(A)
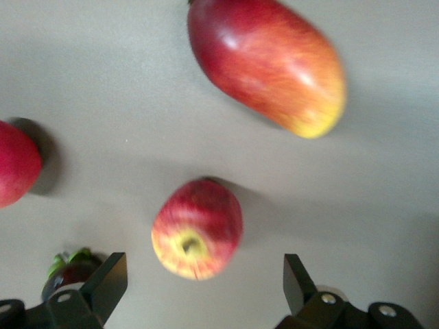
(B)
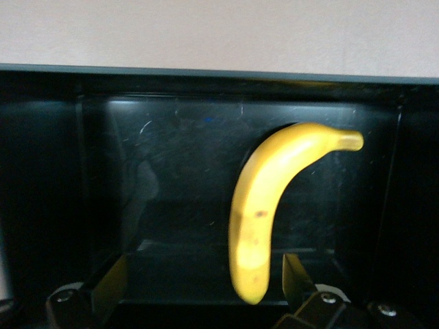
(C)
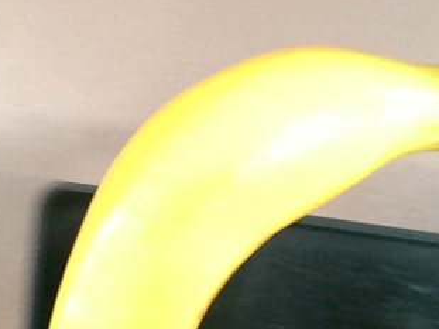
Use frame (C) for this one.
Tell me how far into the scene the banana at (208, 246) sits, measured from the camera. Approximately 11.4 centimeters.
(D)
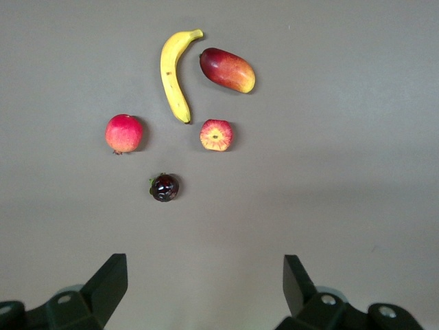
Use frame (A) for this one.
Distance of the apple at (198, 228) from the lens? The depth is 18.4 centimeters.
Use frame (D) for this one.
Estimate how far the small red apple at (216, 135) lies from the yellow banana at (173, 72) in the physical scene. About 15.9 centimeters apart.
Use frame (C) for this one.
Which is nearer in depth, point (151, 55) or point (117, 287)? The nearer one is point (117, 287).
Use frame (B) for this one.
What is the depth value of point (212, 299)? Roughly 28.5 centimeters.
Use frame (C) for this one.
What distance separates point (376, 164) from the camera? It's about 12.5 centimeters away.
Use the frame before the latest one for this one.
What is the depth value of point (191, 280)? Depth: 11.5 centimeters.
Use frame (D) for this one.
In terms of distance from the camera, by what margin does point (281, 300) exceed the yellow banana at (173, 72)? Depth difference is 10.4 centimeters.
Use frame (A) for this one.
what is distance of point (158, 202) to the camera It's about 25.7 centimeters away.
